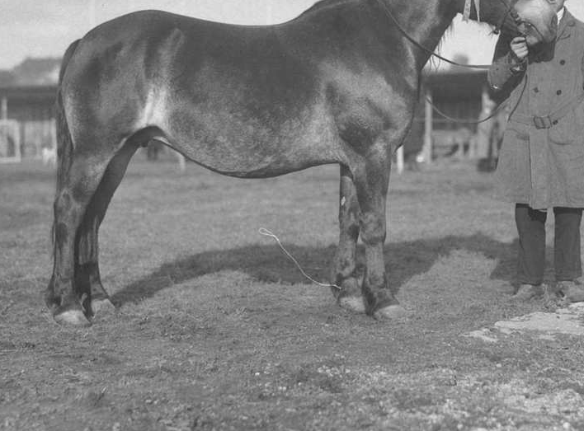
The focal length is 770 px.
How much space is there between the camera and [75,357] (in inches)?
162

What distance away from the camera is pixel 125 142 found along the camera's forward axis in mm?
4917

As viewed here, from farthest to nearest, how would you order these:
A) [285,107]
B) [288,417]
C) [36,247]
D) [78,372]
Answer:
[36,247] > [285,107] > [78,372] > [288,417]

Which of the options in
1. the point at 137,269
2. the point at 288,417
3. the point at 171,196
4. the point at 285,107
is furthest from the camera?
the point at 171,196

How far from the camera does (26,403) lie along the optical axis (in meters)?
3.34

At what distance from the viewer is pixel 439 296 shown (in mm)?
5453

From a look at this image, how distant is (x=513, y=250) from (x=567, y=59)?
2945 mm

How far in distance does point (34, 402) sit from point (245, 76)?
7.47 feet

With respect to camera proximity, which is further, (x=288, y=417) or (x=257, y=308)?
(x=257, y=308)

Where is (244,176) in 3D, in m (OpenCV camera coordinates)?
(-0.30, -0.25, 4.93)

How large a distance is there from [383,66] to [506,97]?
108cm

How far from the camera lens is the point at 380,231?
15.8 ft

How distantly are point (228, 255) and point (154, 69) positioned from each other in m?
3.15

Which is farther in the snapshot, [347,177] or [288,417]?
[347,177]

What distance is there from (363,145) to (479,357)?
1.58 metres

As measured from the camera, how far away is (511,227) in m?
9.35

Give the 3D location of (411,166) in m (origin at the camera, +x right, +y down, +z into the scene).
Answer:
(3.64, -1.48, 23.16)

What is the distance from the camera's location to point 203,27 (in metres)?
4.89

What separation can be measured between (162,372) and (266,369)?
49 centimetres

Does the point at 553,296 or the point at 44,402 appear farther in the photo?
the point at 553,296

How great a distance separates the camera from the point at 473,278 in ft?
20.2

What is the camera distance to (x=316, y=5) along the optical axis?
5.03m

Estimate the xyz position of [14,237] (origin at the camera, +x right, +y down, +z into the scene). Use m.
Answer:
(-3.20, 0.25, 9.21)
